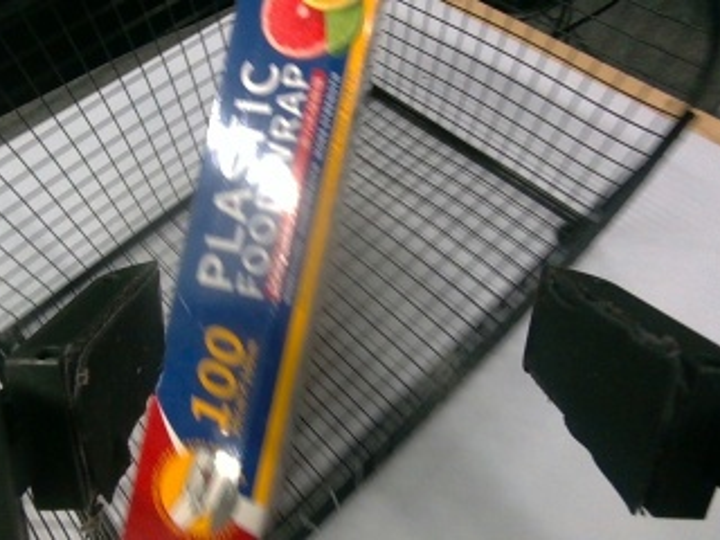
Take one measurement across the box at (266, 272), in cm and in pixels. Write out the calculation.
Real span ≈ 5.1 cm
Opposite edges: (182, 254), (318, 284)
Span in pixels = √((318 - 182)² + (284 - 254)²) = 139 px
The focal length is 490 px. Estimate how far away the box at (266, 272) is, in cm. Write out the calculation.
Distance from the camera = focal length × real span / span in pixels = 490 × 5.1 / 139 = 18.0 cm
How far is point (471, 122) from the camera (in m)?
0.341
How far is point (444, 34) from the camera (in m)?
0.383
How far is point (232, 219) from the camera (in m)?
0.178
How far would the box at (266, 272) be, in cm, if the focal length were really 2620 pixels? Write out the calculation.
Distance from the camera = focal length × real span / span in pixels = 2620 × 5.1 / 139 = 96.1 cm
